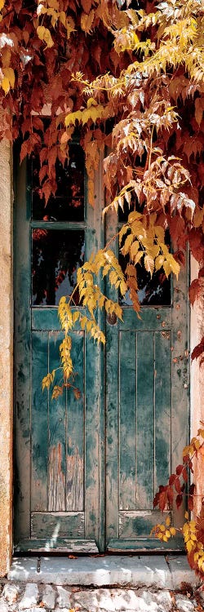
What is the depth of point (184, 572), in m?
3.15
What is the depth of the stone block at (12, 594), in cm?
303.1
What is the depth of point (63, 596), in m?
3.02
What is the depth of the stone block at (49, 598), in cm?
302.0
